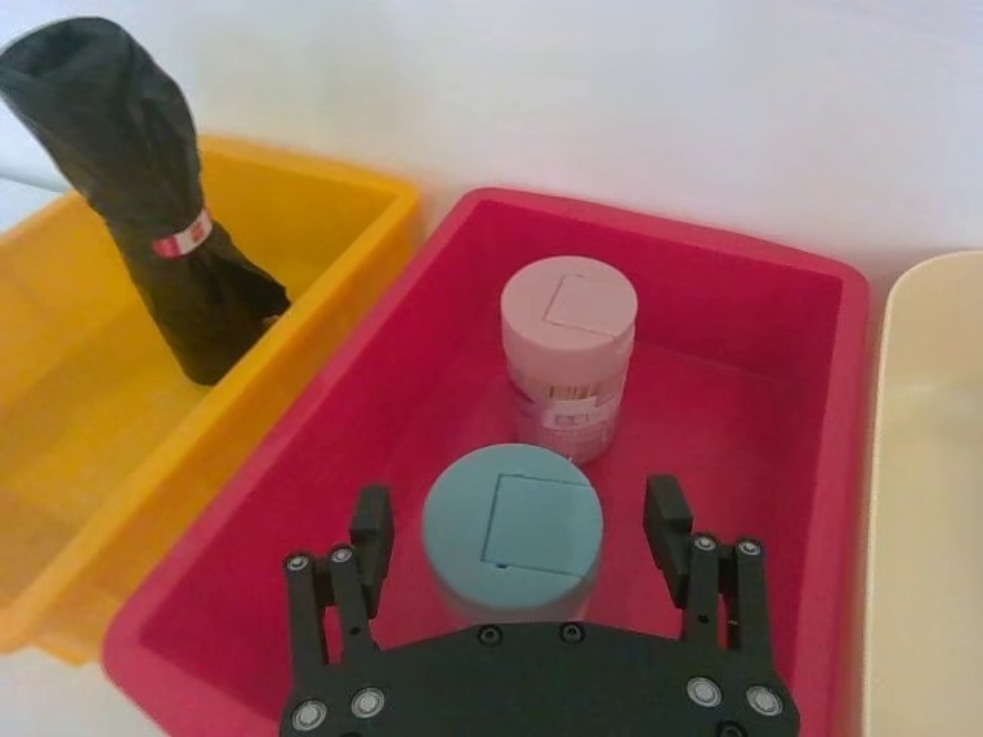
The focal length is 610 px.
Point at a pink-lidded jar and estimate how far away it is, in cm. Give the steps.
Position in the image: (569, 355)
Edge pixels: (504, 350), (628, 365)
Size in the image = sqrt((628 - 504)^2 + (365 - 350)^2) = 125 px
Actual size: about 4.6 cm
Distance = focal length * actual size / size in the image = 610 * 4.6 / 125 = 22.4 cm
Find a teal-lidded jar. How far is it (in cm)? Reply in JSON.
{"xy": [513, 532], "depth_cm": 15.9}
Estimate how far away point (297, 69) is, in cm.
29.8
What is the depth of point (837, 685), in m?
0.140
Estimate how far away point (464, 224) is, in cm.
27.5
